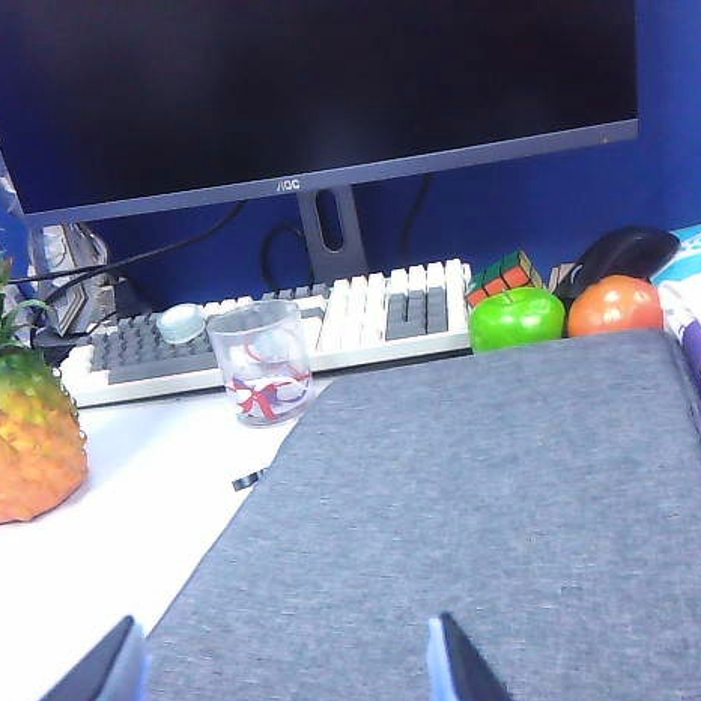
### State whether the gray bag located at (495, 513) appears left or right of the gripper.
right

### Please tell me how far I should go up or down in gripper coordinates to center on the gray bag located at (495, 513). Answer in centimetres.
18 cm down

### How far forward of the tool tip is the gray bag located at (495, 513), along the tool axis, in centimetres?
21 cm

